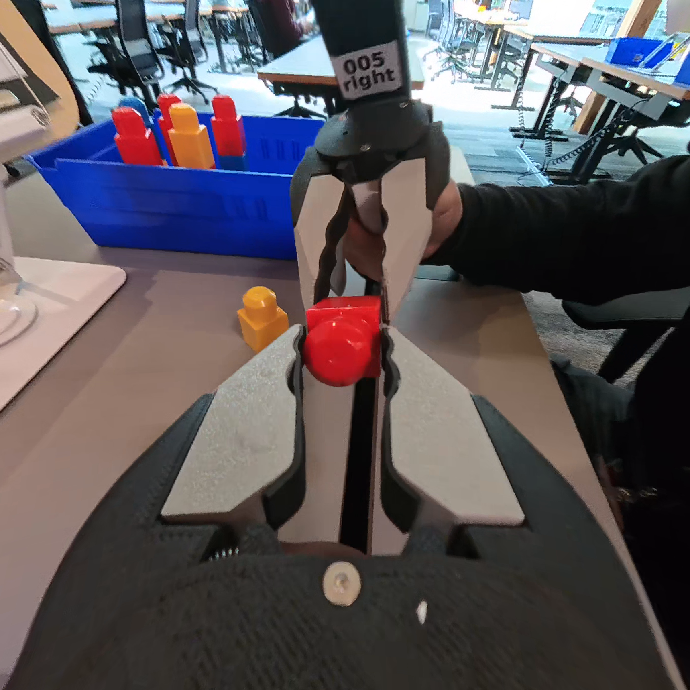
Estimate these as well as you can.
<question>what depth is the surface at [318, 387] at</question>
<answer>27.3 cm</answer>
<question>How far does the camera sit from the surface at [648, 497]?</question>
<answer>30.5 cm</answer>
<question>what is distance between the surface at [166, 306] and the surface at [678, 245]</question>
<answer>51.1 cm</answer>
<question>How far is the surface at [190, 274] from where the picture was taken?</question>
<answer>37.9 cm</answer>
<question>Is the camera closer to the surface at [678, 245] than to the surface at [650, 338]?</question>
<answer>Yep</answer>
